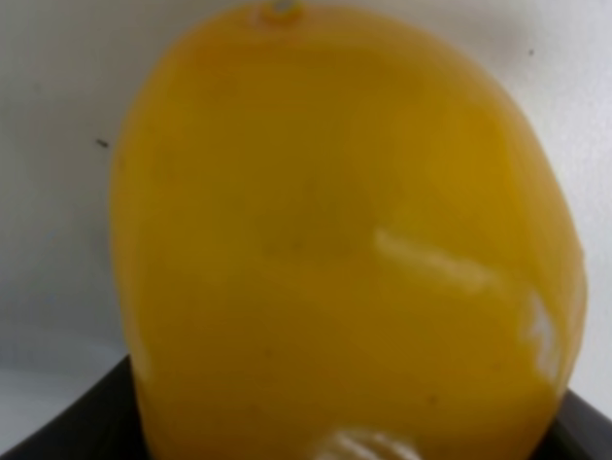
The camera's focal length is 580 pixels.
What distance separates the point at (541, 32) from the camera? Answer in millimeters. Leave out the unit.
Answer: 95
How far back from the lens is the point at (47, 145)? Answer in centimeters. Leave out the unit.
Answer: 10.0
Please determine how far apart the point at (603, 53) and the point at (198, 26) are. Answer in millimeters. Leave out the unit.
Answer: 66
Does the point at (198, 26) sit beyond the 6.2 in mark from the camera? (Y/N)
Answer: N
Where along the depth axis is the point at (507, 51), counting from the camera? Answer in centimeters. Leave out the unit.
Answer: 9.7
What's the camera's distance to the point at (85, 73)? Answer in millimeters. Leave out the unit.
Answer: 92
